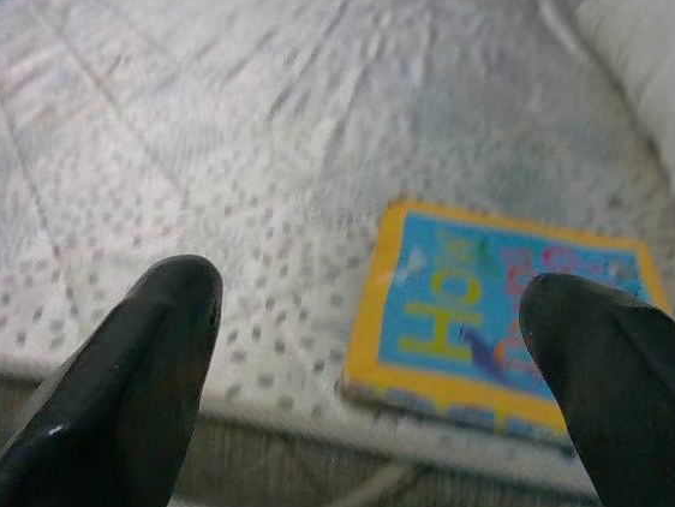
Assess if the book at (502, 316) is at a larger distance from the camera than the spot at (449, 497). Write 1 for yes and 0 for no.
1
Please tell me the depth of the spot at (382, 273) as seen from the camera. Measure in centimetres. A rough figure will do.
31 centimetres.
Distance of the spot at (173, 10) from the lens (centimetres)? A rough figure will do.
79 centimetres from the camera.
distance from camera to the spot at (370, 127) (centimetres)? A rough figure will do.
It's 48 centimetres away.
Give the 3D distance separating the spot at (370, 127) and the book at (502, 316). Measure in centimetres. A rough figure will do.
About 26 centimetres, straight-line.
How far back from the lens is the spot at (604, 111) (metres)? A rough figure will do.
About 0.52 metres from the camera.
